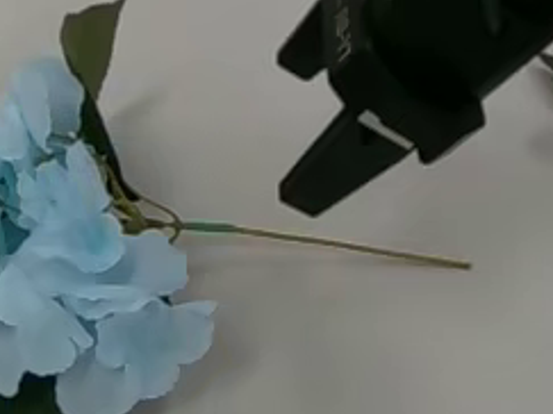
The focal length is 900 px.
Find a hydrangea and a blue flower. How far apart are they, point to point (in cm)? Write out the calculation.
Hydrangea: at (21, 237), depth: about 38.9 cm
Blue flower: at (126, 360), depth: about 37.5 cm
Gap across the image: about 6.9 cm
Depth gap = 38.9 - 37.5 = 1.4 cm
Distance = sqrt(gap across the image^2 + depth gap^2) = sqrt(6.9^2 + 1.4^2) = 7.0 cm
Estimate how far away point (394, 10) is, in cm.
33.8
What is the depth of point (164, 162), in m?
0.50
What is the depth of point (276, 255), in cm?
47.9
